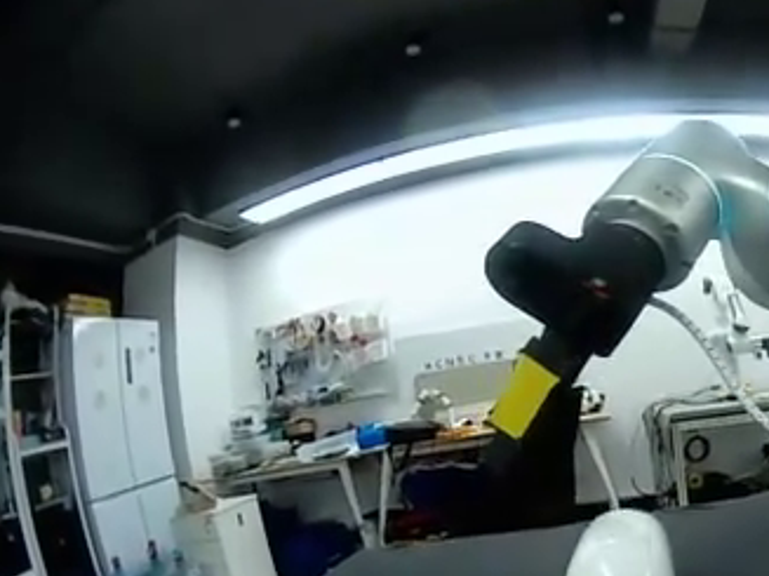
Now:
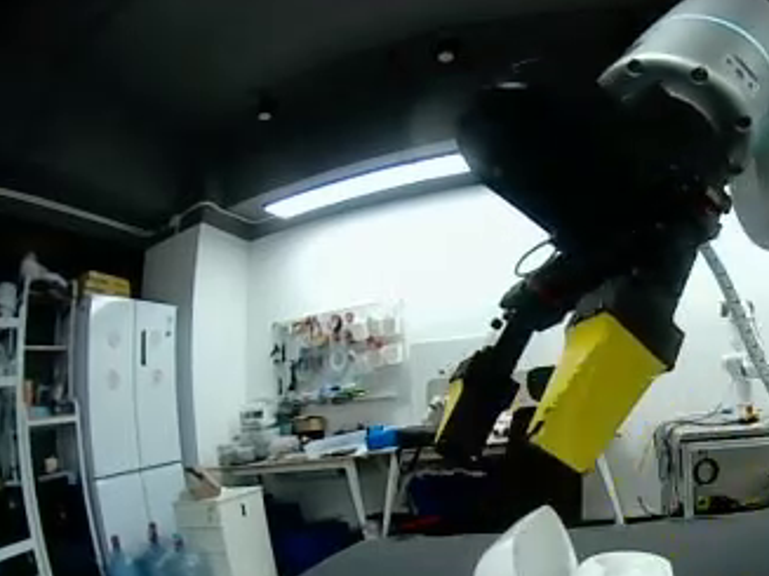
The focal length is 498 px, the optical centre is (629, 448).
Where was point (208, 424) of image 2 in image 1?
[198, 436]
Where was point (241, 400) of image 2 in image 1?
[229, 409]
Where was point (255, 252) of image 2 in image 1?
[233, 260]
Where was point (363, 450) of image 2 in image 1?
[355, 450]
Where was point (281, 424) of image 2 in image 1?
[271, 429]
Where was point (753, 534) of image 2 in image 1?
[746, 523]
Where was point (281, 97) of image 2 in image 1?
[249, 102]
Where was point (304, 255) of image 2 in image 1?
[282, 258]
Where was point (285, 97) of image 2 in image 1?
[253, 102]
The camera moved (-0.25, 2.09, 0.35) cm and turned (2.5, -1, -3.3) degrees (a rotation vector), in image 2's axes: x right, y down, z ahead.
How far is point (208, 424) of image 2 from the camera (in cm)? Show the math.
In image 1: (198, 436)
Lens distortion: too large to triangulate
Depth ~ 251.7 cm
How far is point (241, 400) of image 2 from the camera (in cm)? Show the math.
In image 1: (229, 409)
Lens distortion: too large to triangulate
Depth ~ 289.8 cm
